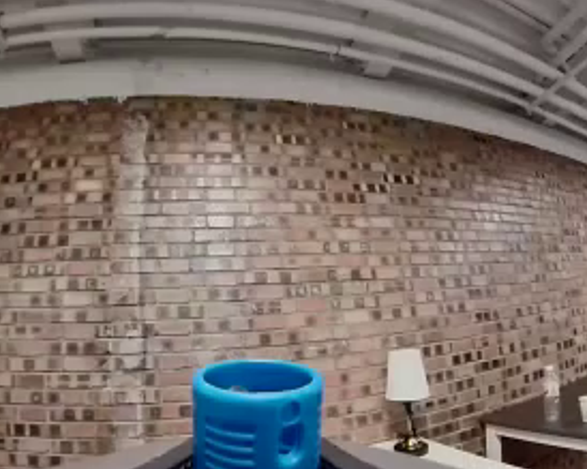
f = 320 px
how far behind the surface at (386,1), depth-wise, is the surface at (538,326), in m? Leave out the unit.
0.30

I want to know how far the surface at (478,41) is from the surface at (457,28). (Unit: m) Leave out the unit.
0.16

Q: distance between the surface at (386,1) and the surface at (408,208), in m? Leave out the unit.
0.96

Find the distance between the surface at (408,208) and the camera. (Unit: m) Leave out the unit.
1.56

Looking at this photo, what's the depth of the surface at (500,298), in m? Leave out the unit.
1.55

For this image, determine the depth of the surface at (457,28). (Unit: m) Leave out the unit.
1.41

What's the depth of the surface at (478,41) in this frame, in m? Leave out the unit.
1.47

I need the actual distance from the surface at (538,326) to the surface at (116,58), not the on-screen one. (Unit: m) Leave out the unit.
2.68

